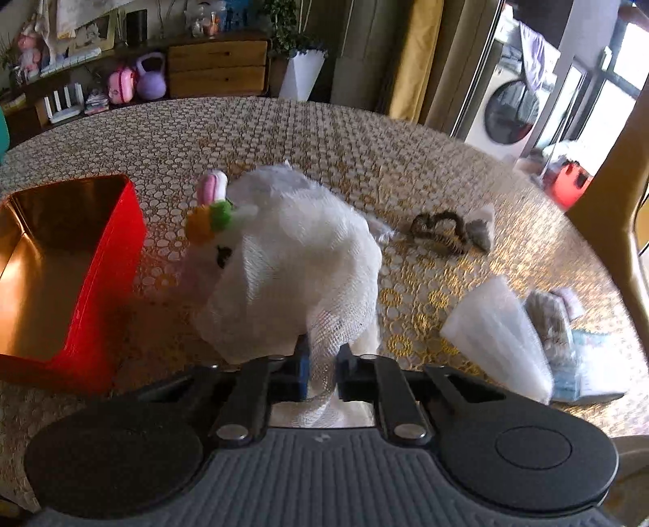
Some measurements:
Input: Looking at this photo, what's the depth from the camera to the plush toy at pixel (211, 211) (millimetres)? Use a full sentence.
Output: The depth of the plush toy at pixel (211, 211) is 174 mm.
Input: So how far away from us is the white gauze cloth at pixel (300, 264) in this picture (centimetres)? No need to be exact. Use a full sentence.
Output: The z-distance from the camera to the white gauze cloth at pixel (300, 264) is 13 cm.
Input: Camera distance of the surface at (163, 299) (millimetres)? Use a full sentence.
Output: Measured from the camera, the surface at (163, 299) is 236 mm away.
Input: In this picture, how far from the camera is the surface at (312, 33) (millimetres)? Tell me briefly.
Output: The surface at (312, 33) is at a depth of 1310 mm.
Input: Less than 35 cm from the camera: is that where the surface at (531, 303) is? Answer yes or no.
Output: yes
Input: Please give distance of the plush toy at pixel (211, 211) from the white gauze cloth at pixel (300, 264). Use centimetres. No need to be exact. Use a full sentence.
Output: In the real scene, the plush toy at pixel (211, 211) and the white gauze cloth at pixel (300, 264) are separated by 8 cm, point to point.
